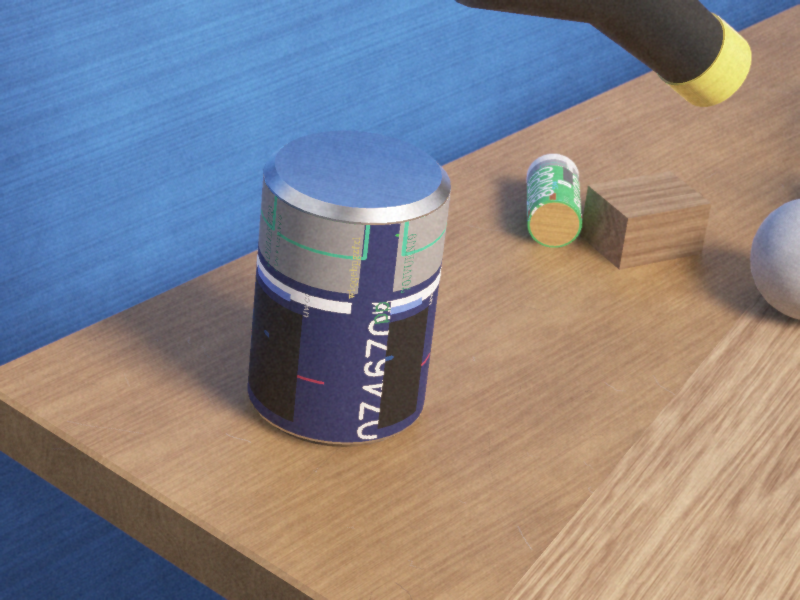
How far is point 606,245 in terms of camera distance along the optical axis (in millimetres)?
1020

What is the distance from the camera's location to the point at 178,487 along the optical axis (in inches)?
32.62

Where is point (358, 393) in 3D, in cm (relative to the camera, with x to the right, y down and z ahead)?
(-1.6, 3.7, 84.6)

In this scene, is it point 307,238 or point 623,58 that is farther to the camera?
point 623,58

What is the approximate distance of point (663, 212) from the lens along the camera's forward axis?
3.310ft

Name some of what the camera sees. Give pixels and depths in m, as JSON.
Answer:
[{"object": "battery", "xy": [553, 201], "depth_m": 1.013}]

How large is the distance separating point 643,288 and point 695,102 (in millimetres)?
243

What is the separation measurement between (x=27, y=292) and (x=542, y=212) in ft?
0.861

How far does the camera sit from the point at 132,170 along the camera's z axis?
1.091 metres

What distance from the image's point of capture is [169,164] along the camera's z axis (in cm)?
111.2

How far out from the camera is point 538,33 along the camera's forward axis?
133.9 centimetres

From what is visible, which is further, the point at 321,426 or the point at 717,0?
the point at 717,0

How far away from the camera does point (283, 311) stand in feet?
2.745

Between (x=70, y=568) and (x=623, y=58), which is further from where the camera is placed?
(x=623, y=58)

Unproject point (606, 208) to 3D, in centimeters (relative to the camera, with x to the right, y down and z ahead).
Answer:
(9.8, -4.4, 101.4)

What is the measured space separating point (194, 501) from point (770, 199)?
1.326 feet

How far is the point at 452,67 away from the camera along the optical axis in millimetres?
1279

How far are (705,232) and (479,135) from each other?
0.327m
